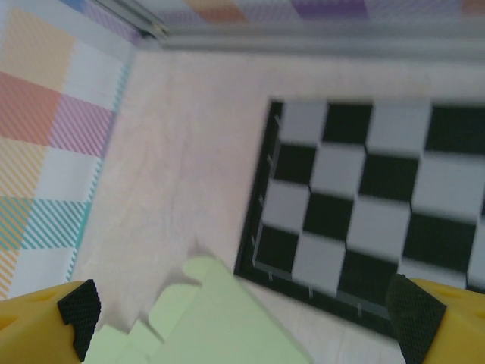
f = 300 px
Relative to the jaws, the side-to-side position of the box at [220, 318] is 24 millimetres to the left.
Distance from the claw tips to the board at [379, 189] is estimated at 179 millimetres.
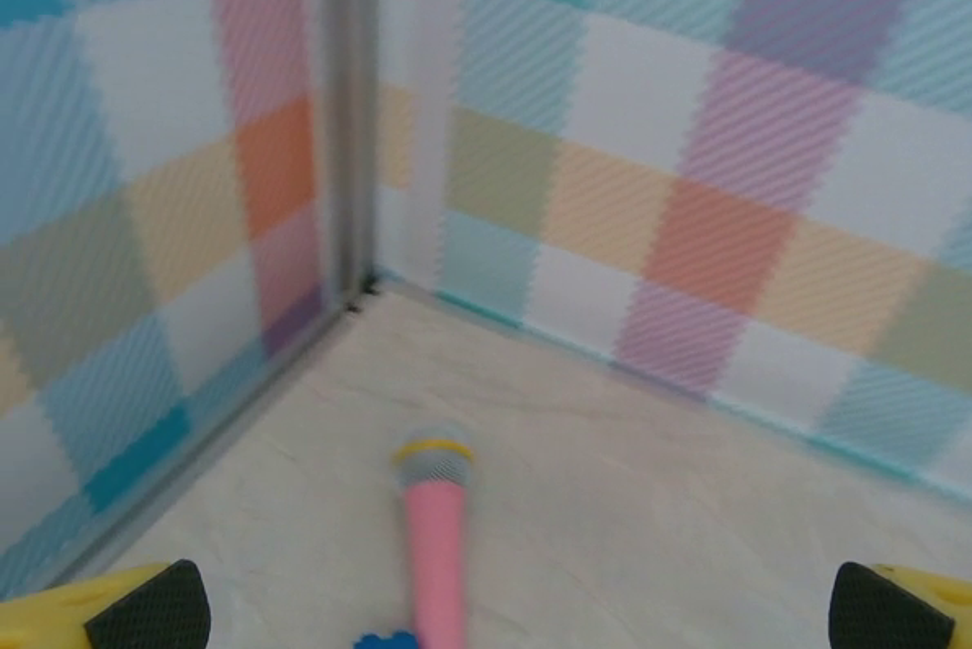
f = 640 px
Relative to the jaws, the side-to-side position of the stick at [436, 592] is 42 millimetres to the left.
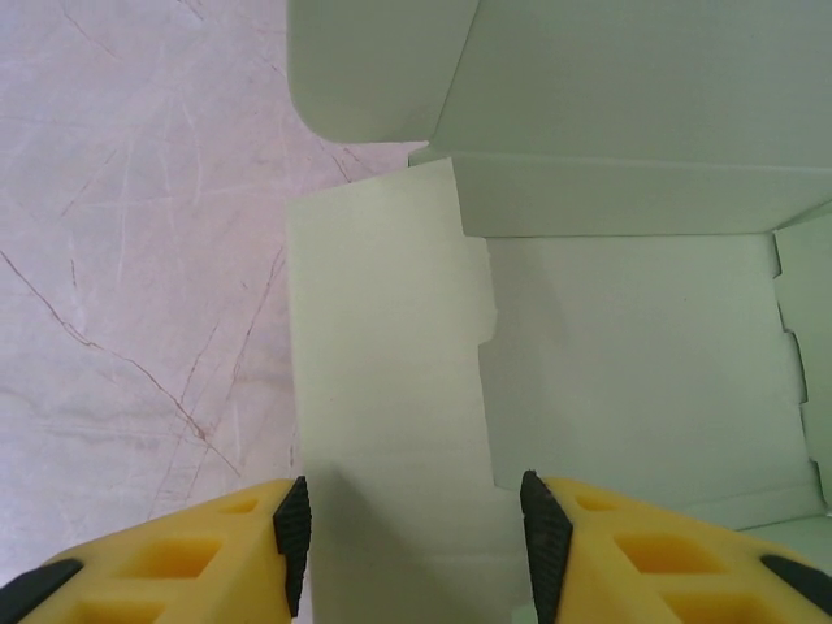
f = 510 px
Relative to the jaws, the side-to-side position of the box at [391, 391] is 5 millimetres to the left.
